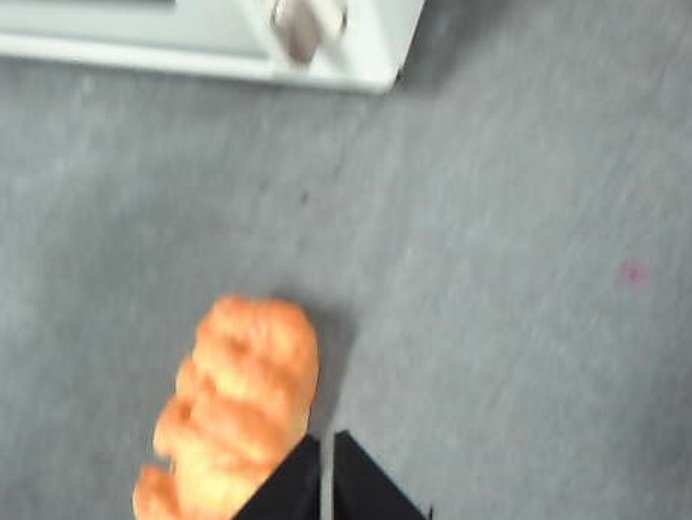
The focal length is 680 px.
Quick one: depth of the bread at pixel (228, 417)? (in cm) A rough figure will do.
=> About 27 cm.
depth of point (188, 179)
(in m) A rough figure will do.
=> Approximately 0.38 m.
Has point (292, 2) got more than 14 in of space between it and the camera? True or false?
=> False
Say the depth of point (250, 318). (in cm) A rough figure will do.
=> Maybe 30 cm.
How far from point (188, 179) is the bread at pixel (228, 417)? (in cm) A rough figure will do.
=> 15 cm or so.
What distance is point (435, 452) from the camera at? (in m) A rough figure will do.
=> The depth is 0.29 m.
